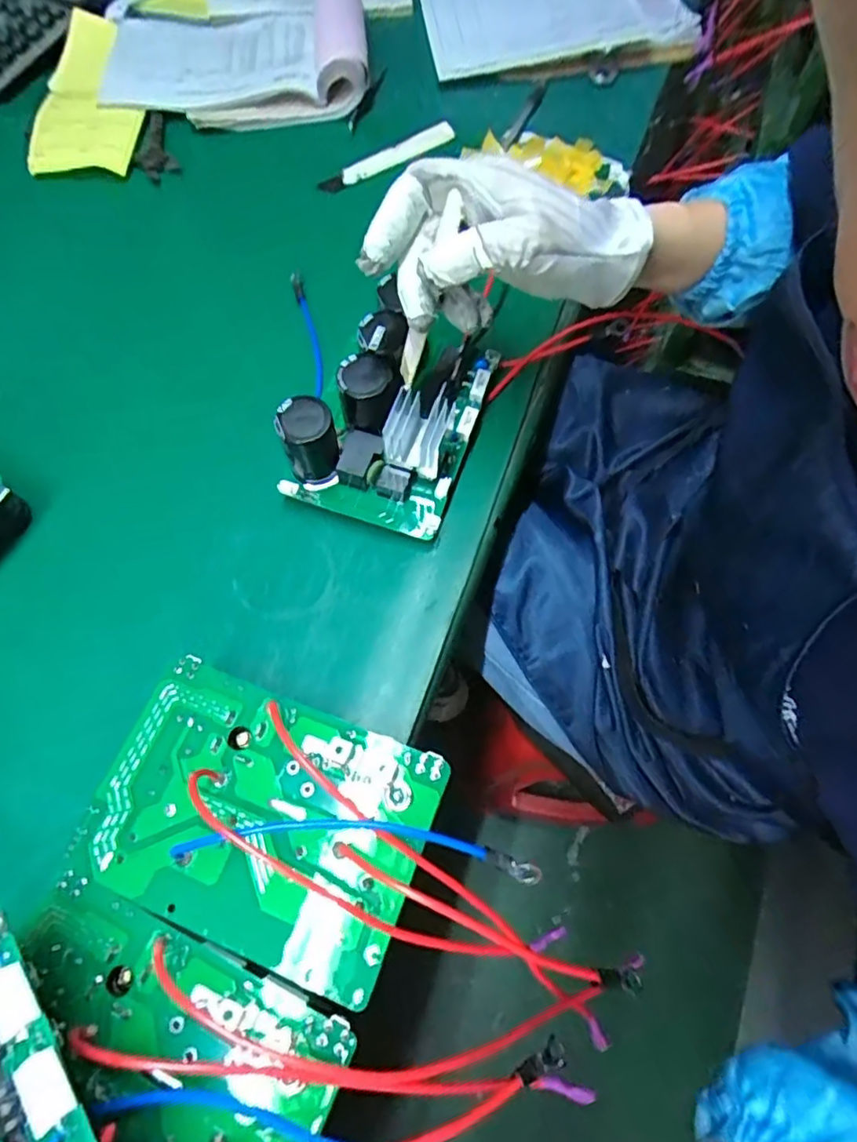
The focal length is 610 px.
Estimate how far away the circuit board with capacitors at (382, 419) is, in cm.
39.7
